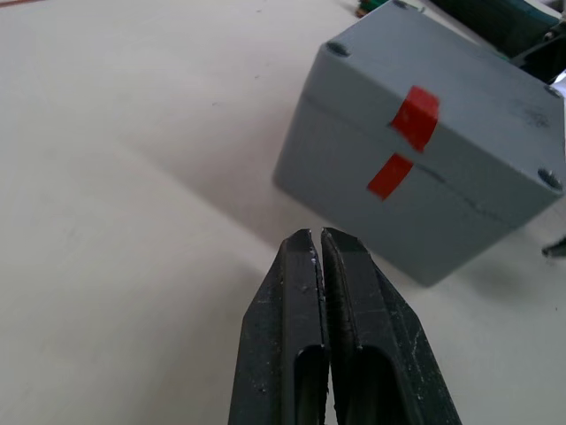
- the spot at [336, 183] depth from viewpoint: 0.121 meters
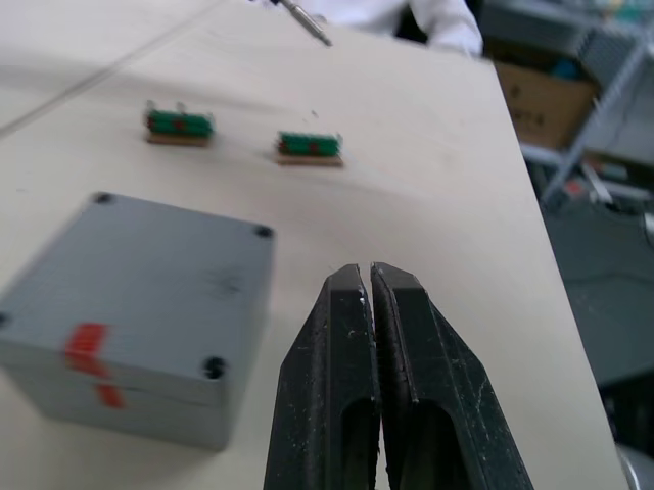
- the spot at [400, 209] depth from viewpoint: 0.286 meters
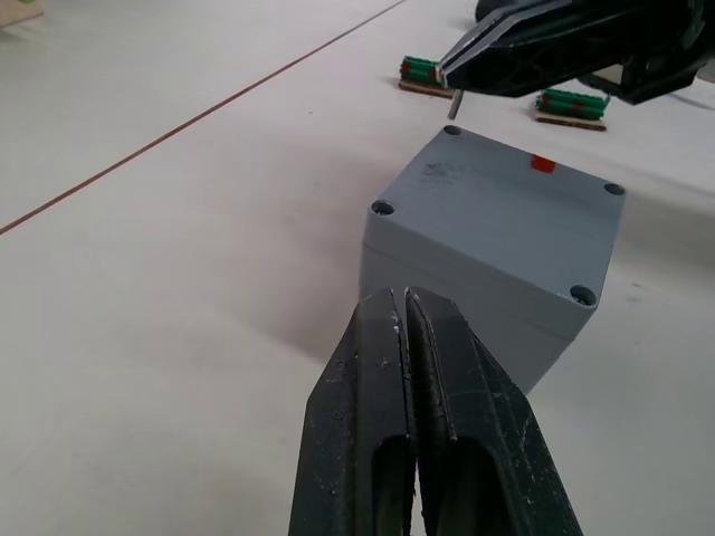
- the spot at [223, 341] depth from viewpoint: 0.166 meters
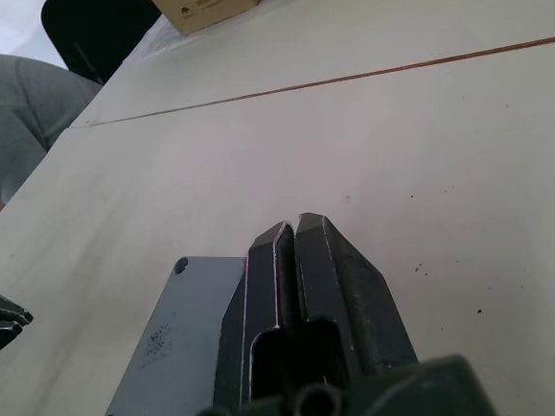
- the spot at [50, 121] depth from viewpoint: 0.842 meters
